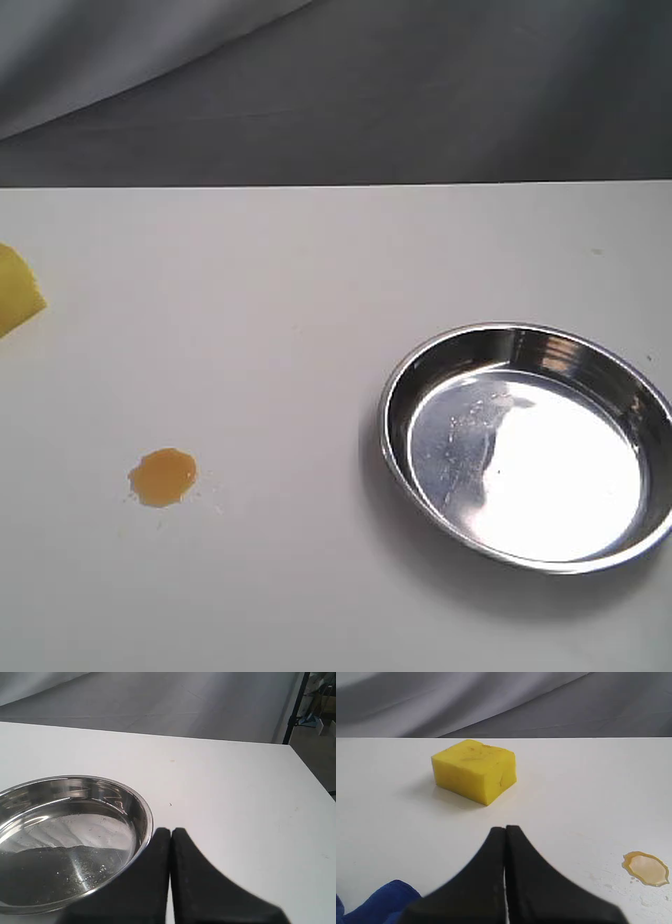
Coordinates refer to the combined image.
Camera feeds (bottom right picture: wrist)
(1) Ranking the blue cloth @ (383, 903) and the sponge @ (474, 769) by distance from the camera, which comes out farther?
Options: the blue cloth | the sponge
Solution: the sponge
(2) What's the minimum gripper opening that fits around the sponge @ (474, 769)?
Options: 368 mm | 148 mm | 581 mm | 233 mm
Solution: 148 mm
